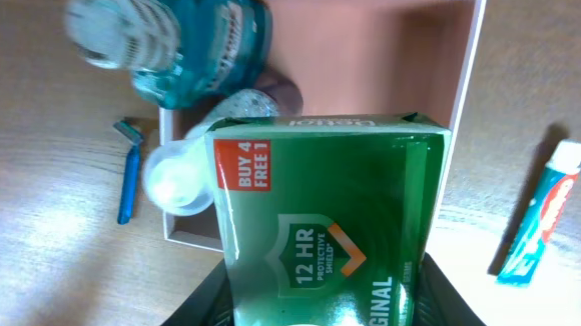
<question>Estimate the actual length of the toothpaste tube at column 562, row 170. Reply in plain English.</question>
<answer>It's about 5.6 in long.</answer>
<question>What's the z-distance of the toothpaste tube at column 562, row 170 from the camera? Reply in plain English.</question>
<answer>Depth: 10.4 in.</answer>
